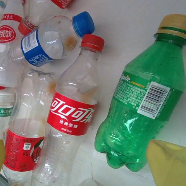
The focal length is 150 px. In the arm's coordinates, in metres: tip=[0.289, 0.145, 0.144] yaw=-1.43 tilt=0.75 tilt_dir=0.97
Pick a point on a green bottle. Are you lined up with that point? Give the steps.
Green bottle: pixel (144, 96)
Where the gripper would land, going straight down: (117, 127)
Offset right in the image ≈ 0.027 m
Offset up in the image ≈ 0.032 m
Image right, in the arm's axes = (cos(yaw), sin(yaw)) = (cos(-1.43), sin(-1.43)) = (0.140, -0.990)
Image up, in the arm's axes = (-sin(yaw), cos(yaw)) = (0.990, 0.140)
Move = offset right · image right + offset up · image up = 0.027 · (0.140, -0.990) + 0.032 · (0.990, 0.140) = (0.035, -0.022) m
New position = tip + move = (0.289, 0.145) + (0.035, -0.022) = (0.324, 0.123) m
Distance to move = √(0.035² + (-0.022)²) = 0.041 m
Lined up (within 0.02 m)? 0.041 ≥ 0.02, so no
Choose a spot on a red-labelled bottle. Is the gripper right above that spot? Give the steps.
Red-labelled bottle: pixel (70, 116)
Where the gripper would land, going straight down: (117, 127)
Offset right in the image ≈ -0.060 m
Offset up in the image ≈ 0.006 m
Image right, in the arm's axes = (cos(yaw), sin(yaw)) = (cos(-1.43), sin(-1.43)) = (0.140, -0.990)
Image up, in the arm's axes = (-sin(yaw), cos(yaw)) = (0.990, 0.140)
Move = offset right · image right + offset up · image up = -0.060 · (0.140, -0.990) + 0.006 · (0.990, 0.140) = (-0.002, 0.060) m
New position = tip + move = (0.289, 0.145) + (-0.002, 0.060) = (0.287, 0.205) m
Distance to move = √((-0.002)² + 0.060²) = 0.060 m
Lined up (within 0.02 m)? 0.060 ≥ 0.02, so no
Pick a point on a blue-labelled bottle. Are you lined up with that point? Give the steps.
Blue-labelled bottle: pixel (51, 38)
Where the gripper would land, going straight down: (117, 127)
Offset right in the image ≈ -0.099 m
Offset up in the image ≈ 0.113 m
Image right, in the arm's axes = (cos(yaw), sin(yaw)) = (cos(-1.43), sin(-1.43)) = (0.140, -0.990)
Image up, in the arm's axes = (-sin(yaw), cos(yaw)) = (0.990, 0.140)
Move = offset right · image right + offset up · image up = -0.099 · (0.140, -0.990) + 0.113 · (0.990, 0.140) = (0.098, 0.114) m
New position = tip + move = (0.289, 0.145) + (0.098, 0.114) = (0.387, 0.259) m
Distance to move = √(0.098² + 0.114²) = 0.150 m
Lined up (within 0.02 m)? 0.150 ≥ 0.02, so no
